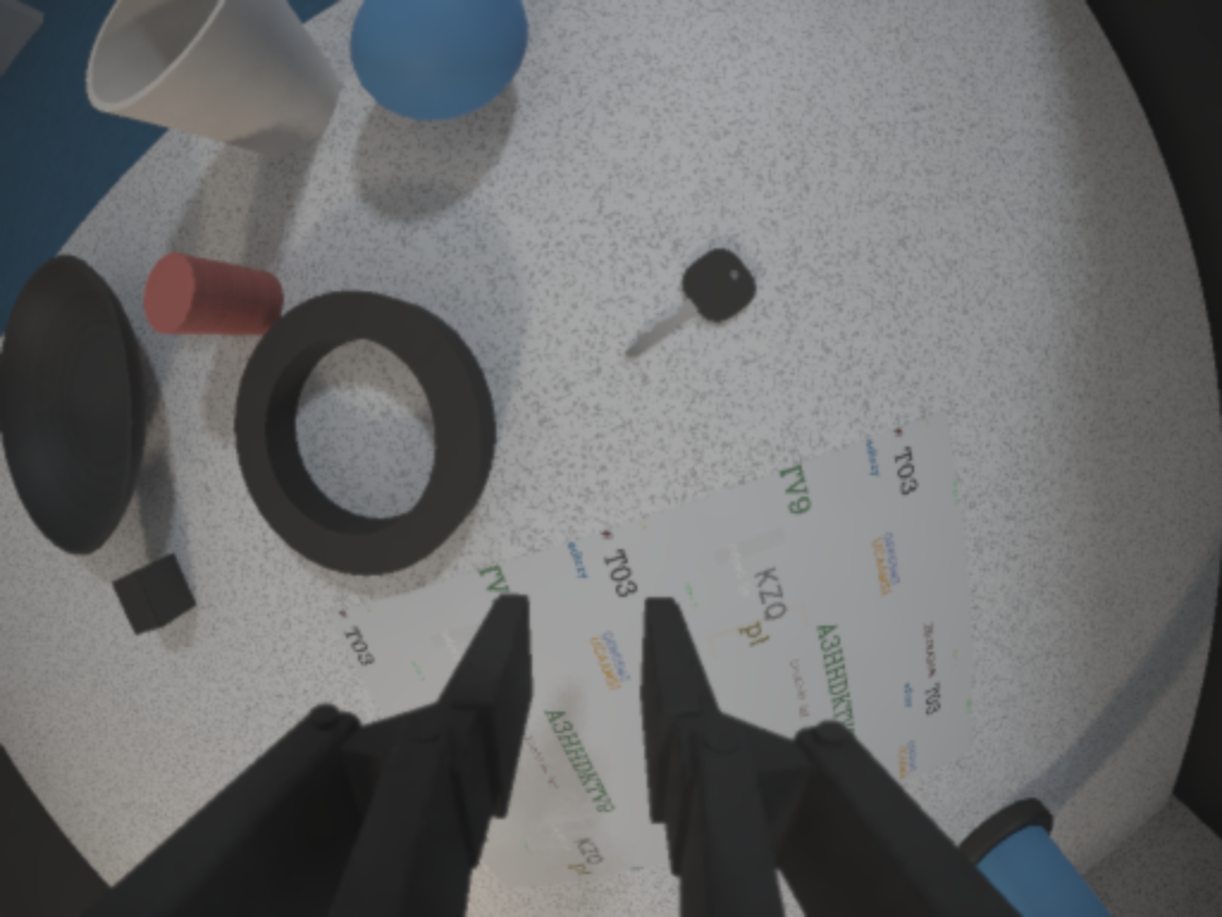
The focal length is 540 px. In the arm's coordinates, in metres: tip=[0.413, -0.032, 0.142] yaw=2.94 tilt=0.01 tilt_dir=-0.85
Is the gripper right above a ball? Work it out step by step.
Ball: at (437, 53)
Where the gripper would land: (600, 514)
Offset right in the picture ≈ -0.052 m
Offset up in the picture ≈ 0.162 m
Picture right, in the arm's axes = (cos(yaw), sin(yaw)) = (cos(2.94), sin(2.94)) = (-0.980, 0.200)
Picture up, in the arm's axes = (-sin(yaw), cos(yaw)) = (-0.200, -0.980)
Move = offset right · picture right + offset up · picture up = -0.052 · (-0.980, 0.200) + 0.162 · (-0.200, -0.980) = (0.019, -0.169) m
New position = tip + move = (0.413, -0.032) + (0.019, -0.169) = (0.432, -0.201) m
Length of the move = √(0.019² + (-0.169)²) = 0.170 m
Lined up (within 0.02 m)? 0.170 ≥ 0.02, so no
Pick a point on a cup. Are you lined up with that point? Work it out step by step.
Cup: at (220, 75)
Where the gripper would land: (600, 514)
Offset right in the picture ≈ -0.124 m
Offset up in the picture ≈ 0.160 m
Picture right, in the arm's axes = (cos(yaw), sin(yaw)) = (cos(2.94), sin(2.94)) = (-0.980, 0.200)
Picture up, in the arm's axes = (-sin(yaw), cos(yaw)) = (-0.200, -0.980)
Move = offset right · picture right + offset up · picture up = -0.124 · (-0.980, 0.200) + 0.160 · (-0.200, -0.980) = (0.090, -0.182) m
New position = tip + move = (0.413, -0.032) + (0.090, -0.182) = (0.503, -0.214) m
Length of the move = √(0.090² + (-0.182)²) = 0.203 m
Lined up (within 0.02 m)? 0.203 ≥ 0.02, so no
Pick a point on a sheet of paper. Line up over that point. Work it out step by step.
Sheet of paper: at (767, 617)
Where the gripper would land: (600, 514)
Offset right in the picture ≈ 0.074 m
Offset up in the picture ≈ -0.046 m
Picture right, in the arm's axes = (cos(yaw), sin(yaw)) = (cos(2.94), sin(2.94)) = (-0.980, 0.200)
Picture up, in the arm's axes = (-sin(yaw), cos(yaw)) = (-0.200, -0.980)
Move = offset right · picture right + offset up · picture up = 0.074 · (-0.980, 0.200) + (-0.046) · (-0.200, -0.980) = (-0.063, 0.060) m
New position = tip + move = (0.413, -0.032) + (-0.063, 0.060) = (0.350, 0.028) m
Length of the move = √((-0.063)² + 0.060²) = 0.087 m
Lined up to begin with (within 0.02 m)? 0.087 ≥ 0.02, so no
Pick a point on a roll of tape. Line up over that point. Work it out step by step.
Roll of tape: at (282, 457)
Where the gripper would land: (600, 514)
Offset right in the picture ≈ -0.133 m
Offset up in the picture ≈ 0.024 m
Picture right, in the arm's axes = (cos(yaw), sin(yaw)) = (cos(2.94), sin(2.94)) = (-0.980, 0.200)
Picture up, in the arm's axes = (-sin(yaw), cos(yaw)) = (-0.200, -0.980)
Move = offset right · picture right + offset up · picture up = -0.133 · (-0.980, 0.200) + 0.024 · (-0.200, -0.980) = (0.126, -0.050) m
New position = tip + move = (0.413, -0.032) + (0.126, -0.050) = (0.539, -0.082) m
Length of the move = √(0.126² + (-0.050)²) = 0.136 m
Lined up to begin with (within 0.02 m)? 0.136 ≥ 0.02, so no
